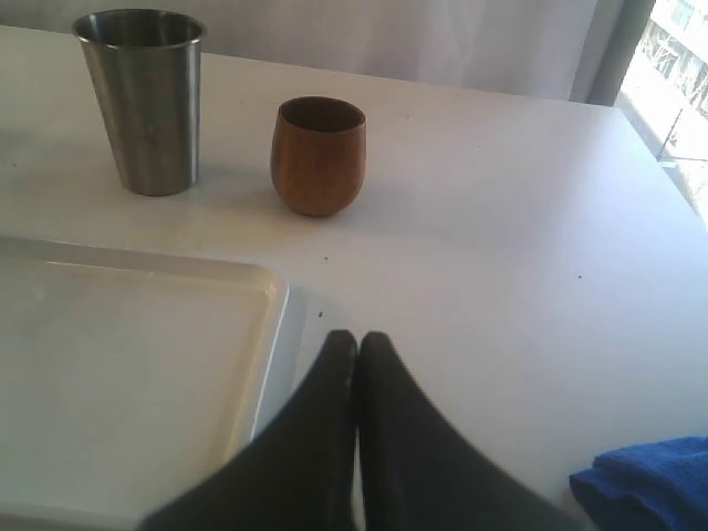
[request] How wide do my fingers need to spread to hold the wooden cup near (319,155) (centimetres)? No need to be exact.
[reply] 7cm
[request] Who's closer to the camera, the steel tumbler near (141,100) or the blue cloth near (648,487)?
[reply] The blue cloth
